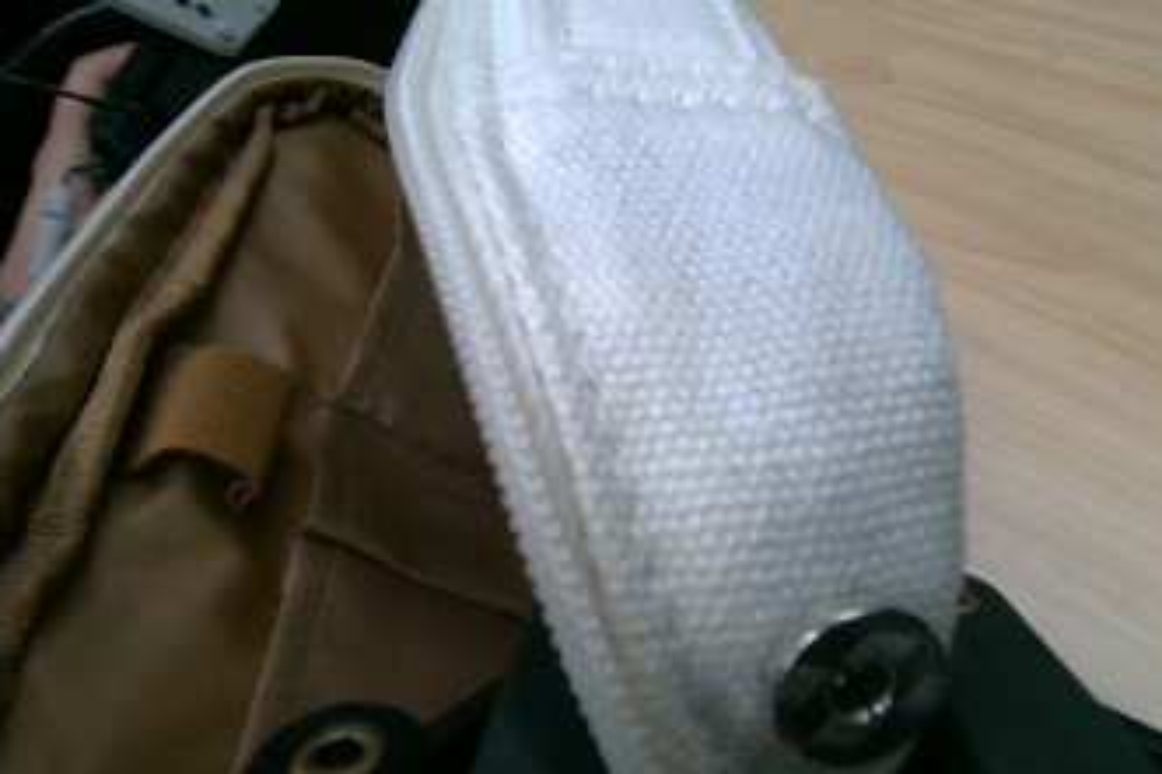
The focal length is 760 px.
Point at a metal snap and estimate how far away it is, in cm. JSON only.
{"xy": [859, 684], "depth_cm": 6.1}
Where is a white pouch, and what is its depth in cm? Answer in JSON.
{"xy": [705, 351], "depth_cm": 6.2}
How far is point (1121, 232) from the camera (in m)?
0.263
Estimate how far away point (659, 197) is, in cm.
6.8
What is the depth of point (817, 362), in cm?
6.3
